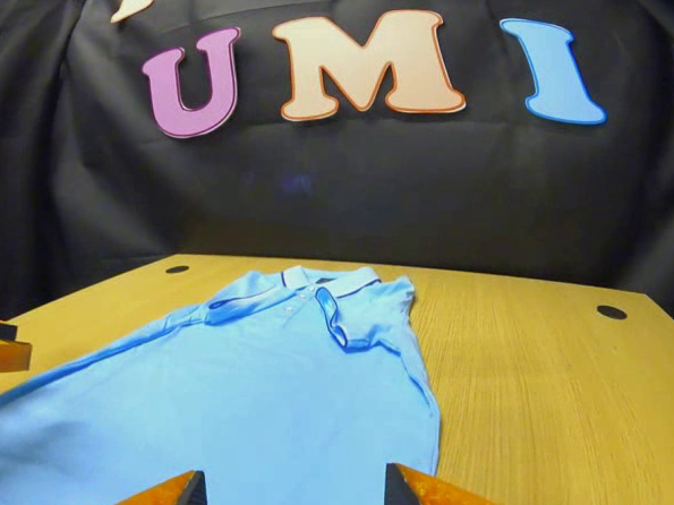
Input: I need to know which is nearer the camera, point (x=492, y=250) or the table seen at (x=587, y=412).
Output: The table seen at (x=587, y=412) is nearer.
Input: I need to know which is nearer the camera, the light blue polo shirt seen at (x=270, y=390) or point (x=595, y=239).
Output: The light blue polo shirt seen at (x=270, y=390) is nearer.
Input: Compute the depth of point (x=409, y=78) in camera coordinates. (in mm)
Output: Depth: 641 millimetres.
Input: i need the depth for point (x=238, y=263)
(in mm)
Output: It's roughly 782 millimetres from the lens.
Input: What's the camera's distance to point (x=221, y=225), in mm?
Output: 843 millimetres.
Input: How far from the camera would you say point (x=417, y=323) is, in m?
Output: Its depth is about 0.445 metres.
